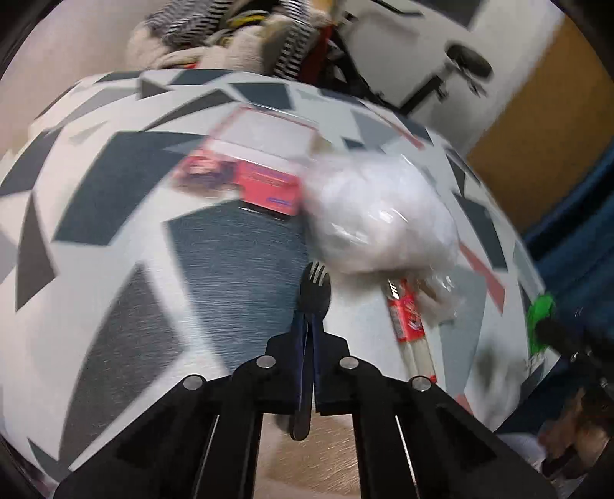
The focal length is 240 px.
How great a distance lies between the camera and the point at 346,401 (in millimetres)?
66

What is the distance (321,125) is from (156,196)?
0.226 m

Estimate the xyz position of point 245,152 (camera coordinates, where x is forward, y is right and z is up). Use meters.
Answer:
(0.190, -0.053, 0.090)

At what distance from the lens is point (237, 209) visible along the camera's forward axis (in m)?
0.163

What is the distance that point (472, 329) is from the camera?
0.172 meters

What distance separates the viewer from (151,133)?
0.597 ft

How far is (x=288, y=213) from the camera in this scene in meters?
0.167

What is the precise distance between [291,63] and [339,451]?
0.749 metres

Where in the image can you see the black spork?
(314,286)

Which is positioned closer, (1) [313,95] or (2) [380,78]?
(1) [313,95]

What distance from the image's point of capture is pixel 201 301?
12.2 centimetres

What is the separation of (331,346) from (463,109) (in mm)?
1239

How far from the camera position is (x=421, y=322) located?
0.150 m

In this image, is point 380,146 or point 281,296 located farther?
point 380,146

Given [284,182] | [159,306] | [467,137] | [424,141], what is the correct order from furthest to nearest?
[467,137]
[424,141]
[284,182]
[159,306]

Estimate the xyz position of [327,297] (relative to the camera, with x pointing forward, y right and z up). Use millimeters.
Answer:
(140, 14, -25)

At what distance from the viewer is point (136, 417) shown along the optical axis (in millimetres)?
76

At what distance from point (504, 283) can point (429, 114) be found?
1.048 metres

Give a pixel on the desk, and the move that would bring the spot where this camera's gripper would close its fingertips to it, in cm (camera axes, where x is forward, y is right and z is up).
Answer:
[114,230], offset (-0.7, -13.1, 5.2)
